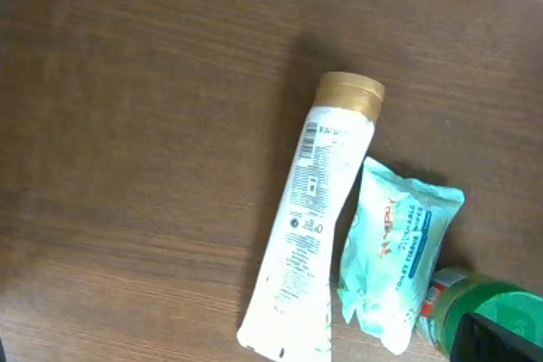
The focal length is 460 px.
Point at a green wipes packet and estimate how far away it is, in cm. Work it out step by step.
Pixel: (409, 208)
Endpoints: (362, 328), (414, 180)
Apparent span = √((414 - 362)² + (328 - 180)²) = 157 px
True span ≈ 11.4 cm
Depth = focal length · true span / apparent span = 460 · 11.4 / 157 = 33.4 cm
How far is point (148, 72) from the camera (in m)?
0.36
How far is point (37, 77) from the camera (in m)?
0.35
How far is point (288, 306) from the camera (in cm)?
32.4
